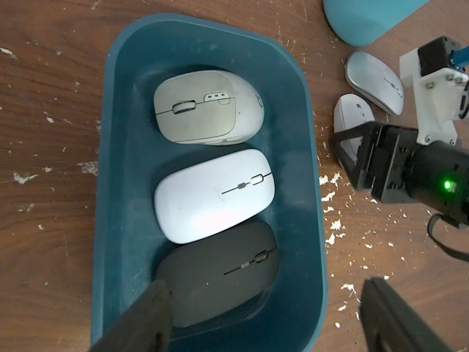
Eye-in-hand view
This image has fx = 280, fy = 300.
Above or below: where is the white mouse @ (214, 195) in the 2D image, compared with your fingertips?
In the 2D image, the white mouse @ (214, 195) is above the fingertips.
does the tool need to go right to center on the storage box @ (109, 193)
No
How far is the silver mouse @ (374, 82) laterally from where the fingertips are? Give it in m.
0.151 meters to the right or so.
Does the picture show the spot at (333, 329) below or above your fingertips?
The spot at (333, 329) appears below the fingertips in the picture.
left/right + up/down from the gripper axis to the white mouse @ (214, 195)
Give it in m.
The alignment correction needed for the white mouse @ (214, 195) in the gripper's own frame is 0.038 meters to the left and 0.053 meters down.
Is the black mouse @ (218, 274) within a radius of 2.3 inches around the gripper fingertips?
No
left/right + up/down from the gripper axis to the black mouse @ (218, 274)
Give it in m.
Move 0.034 meters to the left and 0.101 meters down.
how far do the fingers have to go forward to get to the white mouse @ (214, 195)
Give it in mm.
About 119 millimeters, forward only.
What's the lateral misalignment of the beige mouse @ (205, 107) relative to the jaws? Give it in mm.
About 45 millimeters to the left.
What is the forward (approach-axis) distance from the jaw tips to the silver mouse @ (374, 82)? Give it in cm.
Still 29.8 centimeters.
